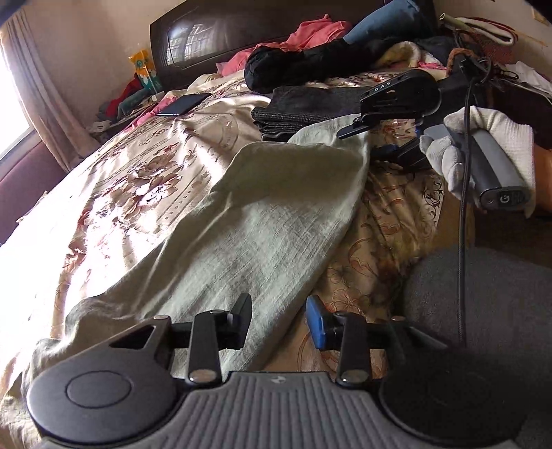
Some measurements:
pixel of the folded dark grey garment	x=304, y=107
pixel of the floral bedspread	x=114, y=187
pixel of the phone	x=183, y=104
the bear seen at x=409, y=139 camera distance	not in view
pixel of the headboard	x=214, y=35
